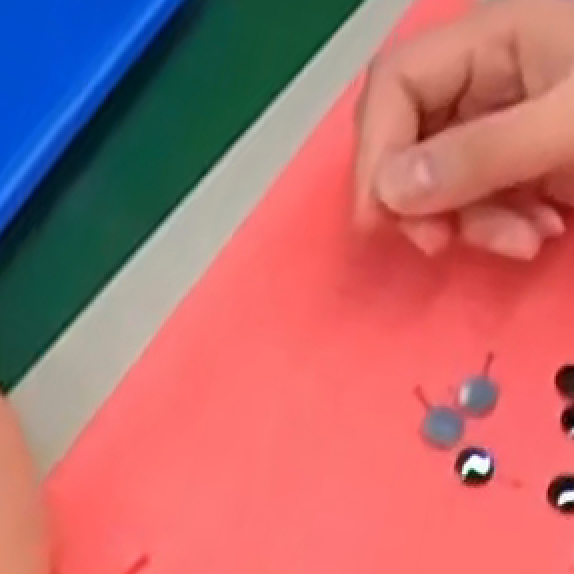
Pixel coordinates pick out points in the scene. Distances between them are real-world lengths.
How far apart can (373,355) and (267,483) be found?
4.9 centimetres

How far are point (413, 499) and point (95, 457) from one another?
89 millimetres

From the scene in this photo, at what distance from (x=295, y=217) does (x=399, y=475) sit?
8.5cm

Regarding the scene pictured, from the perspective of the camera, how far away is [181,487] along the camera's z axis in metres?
0.382

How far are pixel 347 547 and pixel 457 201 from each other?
10.0cm

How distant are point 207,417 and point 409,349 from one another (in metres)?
0.062

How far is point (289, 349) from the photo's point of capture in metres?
0.399

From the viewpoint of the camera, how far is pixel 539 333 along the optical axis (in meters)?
0.398

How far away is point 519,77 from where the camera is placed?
37.3 cm

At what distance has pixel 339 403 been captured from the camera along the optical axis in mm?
394

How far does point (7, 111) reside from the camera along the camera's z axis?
53.4 cm

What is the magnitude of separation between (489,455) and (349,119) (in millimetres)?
109

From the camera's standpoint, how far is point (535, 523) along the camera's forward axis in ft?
1.243

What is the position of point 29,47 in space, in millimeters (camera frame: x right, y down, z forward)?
(-98, -92, 517)

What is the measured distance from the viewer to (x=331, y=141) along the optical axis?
416mm

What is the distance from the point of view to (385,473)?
0.387 m

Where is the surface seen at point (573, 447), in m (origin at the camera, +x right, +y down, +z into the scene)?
(0.081, 0.045, 0.387)

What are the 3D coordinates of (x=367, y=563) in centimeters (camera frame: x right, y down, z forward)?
(2.2, 7.5, 37.7)
